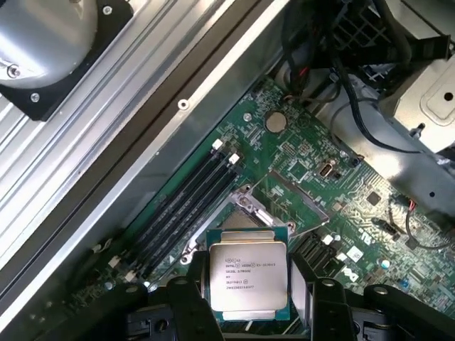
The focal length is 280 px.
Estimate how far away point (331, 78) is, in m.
0.287
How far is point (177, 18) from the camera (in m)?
0.297
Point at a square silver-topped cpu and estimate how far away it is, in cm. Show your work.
Position in the image: (249, 270)
Edges: (248, 241), (248, 310)
Size in the image = 310 − 241 = 69 px
True size ≈ 3.3 cm
Depth = focal length × true size ÷ size in the image = 280 × 3.3 ÷ 69 = 13.4 cm
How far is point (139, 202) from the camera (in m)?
0.271
